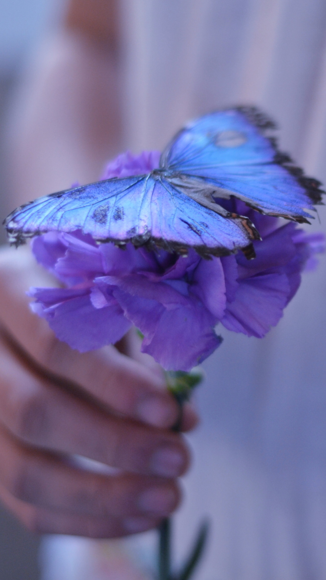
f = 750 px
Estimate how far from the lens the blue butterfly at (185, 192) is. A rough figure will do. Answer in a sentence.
The image puts the blue butterfly at (185, 192) at a depth of 205 millimetres.
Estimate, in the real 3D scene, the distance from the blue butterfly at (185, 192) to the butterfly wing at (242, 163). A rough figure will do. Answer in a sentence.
distance from the blue butterfly at (185, 192) to the butterfly wing at (242, 163) is roughly 40 millimetres
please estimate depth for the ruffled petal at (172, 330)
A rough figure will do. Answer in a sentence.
In this image, the depth of the ruffled petal at (172, 330) is roughly 206 millimetres.
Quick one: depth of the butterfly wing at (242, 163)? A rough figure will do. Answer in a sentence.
From the lens, the butterfly wing at (242, 163) is about 238 millimetres away.
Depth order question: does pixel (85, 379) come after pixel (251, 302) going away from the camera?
yes
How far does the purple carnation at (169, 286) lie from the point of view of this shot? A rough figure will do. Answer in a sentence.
Relative to the camera, the purple carnation at (169, 286) sits at a depth of 210 millimetres.
